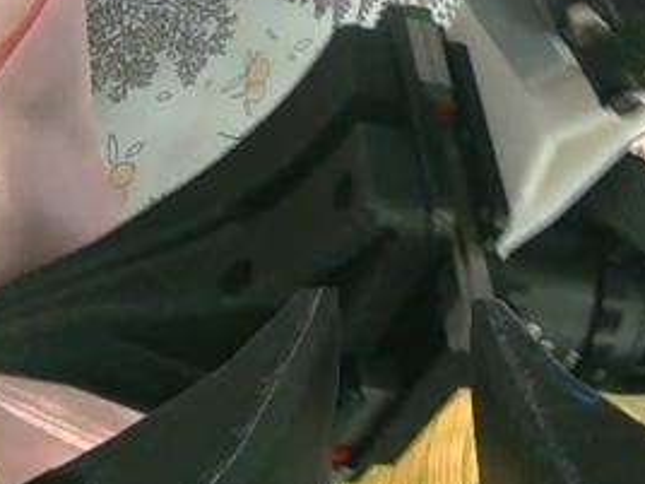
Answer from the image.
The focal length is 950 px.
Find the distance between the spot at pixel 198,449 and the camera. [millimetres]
87 mm
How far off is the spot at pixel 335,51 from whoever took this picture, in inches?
7.5 in
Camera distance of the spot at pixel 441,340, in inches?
7.3 in
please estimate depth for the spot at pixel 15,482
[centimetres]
30.4 cm
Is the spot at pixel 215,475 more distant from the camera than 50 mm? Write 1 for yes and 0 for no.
1
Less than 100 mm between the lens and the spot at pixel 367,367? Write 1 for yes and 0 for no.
0
